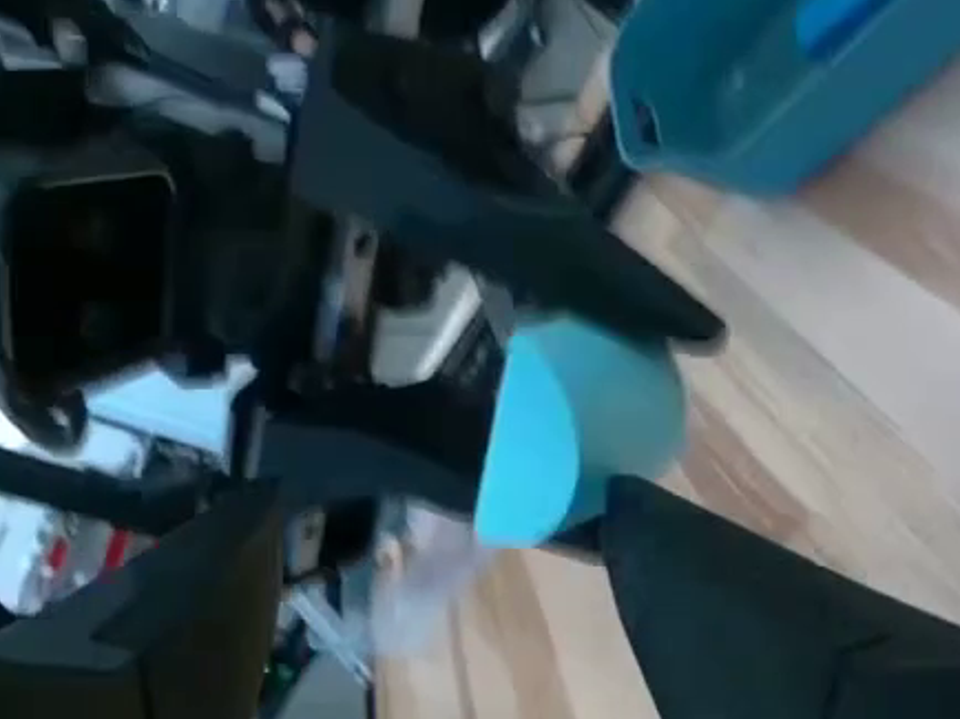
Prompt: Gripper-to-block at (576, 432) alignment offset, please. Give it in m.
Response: 0.019 meters to the right, then 0.012 meters up

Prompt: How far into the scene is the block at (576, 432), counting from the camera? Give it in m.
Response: 0.107 meters

